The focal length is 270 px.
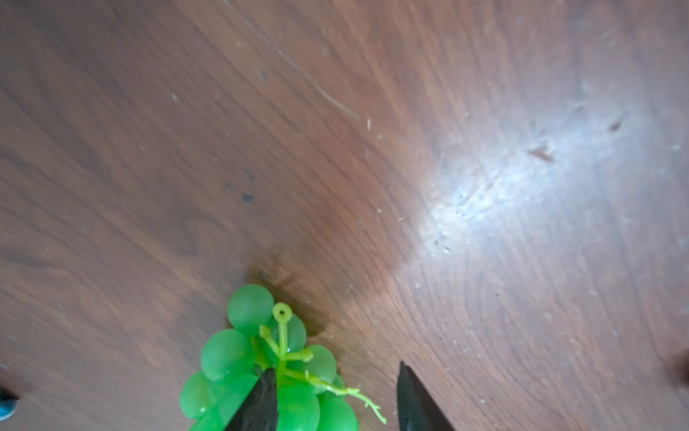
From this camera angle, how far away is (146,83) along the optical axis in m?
0.09

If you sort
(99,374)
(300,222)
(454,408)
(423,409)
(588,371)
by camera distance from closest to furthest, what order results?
(423,409) → (300,222) → (588,371) → (454,408) → (99,374)

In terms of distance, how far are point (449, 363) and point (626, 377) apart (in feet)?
0.26

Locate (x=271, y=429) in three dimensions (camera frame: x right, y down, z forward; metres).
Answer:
(-0.022, 0.062, 0.080)

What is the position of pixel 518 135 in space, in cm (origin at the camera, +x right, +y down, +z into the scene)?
(5.4, -2.3, 8.4)

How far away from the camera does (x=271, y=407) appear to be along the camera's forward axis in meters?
0.08

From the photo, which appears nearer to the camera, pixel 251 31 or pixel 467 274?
pixel 251 31

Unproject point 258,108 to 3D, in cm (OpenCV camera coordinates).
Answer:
(-2.8, -3.2, 8.8)

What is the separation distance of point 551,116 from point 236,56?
0.314 feet

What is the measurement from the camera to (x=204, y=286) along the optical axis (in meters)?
0.13

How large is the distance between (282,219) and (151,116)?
56mm

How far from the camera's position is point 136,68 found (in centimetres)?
8.6

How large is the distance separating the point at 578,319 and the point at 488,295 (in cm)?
4.0

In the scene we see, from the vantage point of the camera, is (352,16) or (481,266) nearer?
(352,16)

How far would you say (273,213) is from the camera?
105mm

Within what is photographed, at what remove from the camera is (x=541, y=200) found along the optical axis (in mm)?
93

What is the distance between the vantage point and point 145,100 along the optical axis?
9.0 centimetres

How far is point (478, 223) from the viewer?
9.9 centimetres

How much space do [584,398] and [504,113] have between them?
0.15m

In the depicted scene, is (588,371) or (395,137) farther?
(588,371)

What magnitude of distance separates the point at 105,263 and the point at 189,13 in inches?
4.54

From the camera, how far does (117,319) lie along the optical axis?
146 mm

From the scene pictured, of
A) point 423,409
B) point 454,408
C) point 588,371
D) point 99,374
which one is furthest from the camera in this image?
point 99,374
